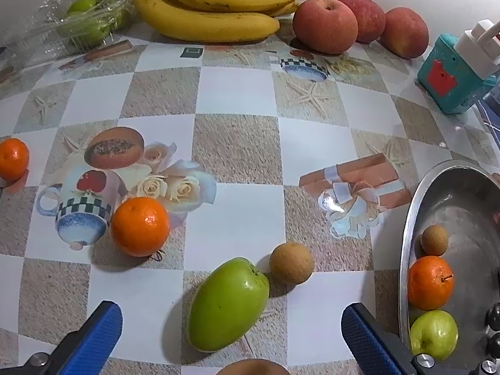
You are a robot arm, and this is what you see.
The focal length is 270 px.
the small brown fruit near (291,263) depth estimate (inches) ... 6
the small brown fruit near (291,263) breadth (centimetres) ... 3
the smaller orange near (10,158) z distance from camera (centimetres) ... 16
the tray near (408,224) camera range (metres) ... 0.15
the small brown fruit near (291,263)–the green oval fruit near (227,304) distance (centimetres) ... 4
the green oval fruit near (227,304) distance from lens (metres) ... 0.13
